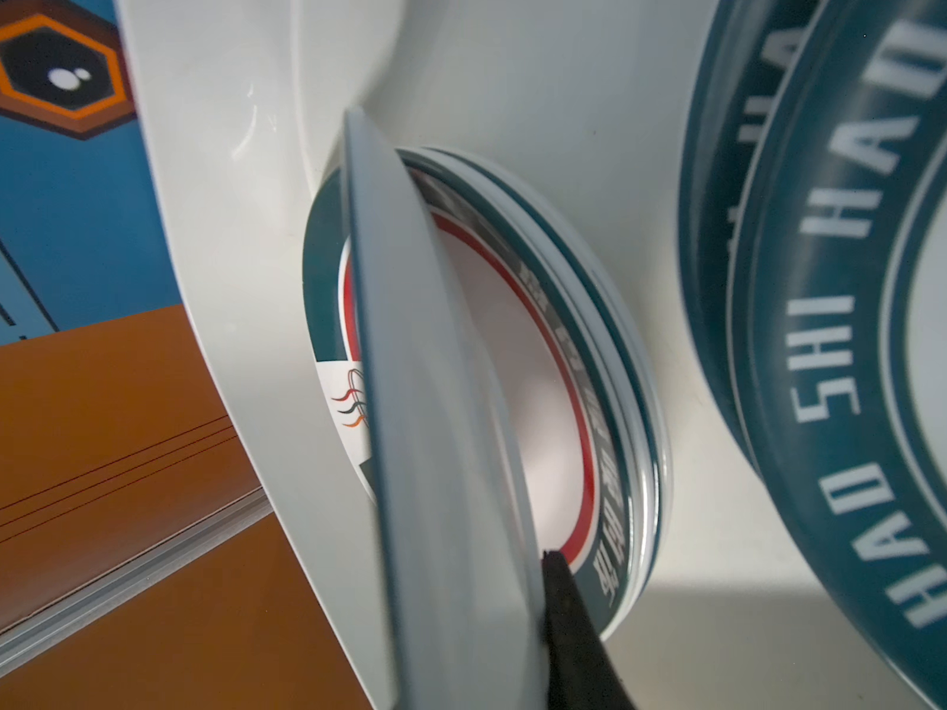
To touch the plate @ (910, 299), the robot must shift its gripper 7 cm right, 6 cm up and 1 cm forward.
